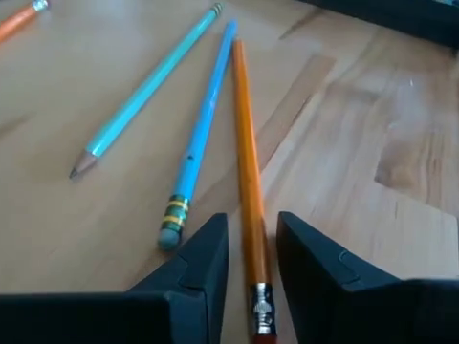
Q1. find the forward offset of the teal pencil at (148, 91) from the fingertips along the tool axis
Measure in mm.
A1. 64 mm

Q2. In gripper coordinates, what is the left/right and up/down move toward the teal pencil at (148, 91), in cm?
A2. 4.7 cm to the left; 4.0 cm up

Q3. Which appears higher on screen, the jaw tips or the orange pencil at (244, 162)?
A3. the orange pencil at (244, 162)

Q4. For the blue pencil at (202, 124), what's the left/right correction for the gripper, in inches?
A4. 0.8 in to the left

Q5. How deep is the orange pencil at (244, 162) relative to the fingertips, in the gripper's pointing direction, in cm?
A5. 2.4 cm

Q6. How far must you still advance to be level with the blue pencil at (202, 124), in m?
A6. 0.045 m

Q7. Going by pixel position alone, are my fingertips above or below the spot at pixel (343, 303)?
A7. above

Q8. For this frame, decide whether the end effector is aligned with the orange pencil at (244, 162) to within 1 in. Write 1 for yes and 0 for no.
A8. 1

